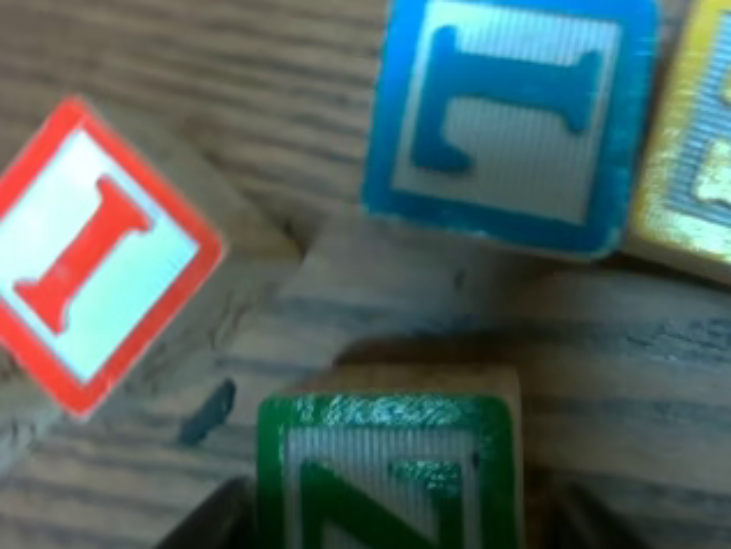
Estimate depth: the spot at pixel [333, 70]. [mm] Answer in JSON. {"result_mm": 117}
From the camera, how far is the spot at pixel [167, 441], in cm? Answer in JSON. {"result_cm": 12.3}
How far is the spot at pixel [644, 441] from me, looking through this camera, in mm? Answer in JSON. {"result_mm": 107}
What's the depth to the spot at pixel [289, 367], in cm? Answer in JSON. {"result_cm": 11.8}
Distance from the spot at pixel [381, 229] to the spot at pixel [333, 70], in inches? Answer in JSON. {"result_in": 1.0}
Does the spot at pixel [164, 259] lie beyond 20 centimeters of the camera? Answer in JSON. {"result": false}
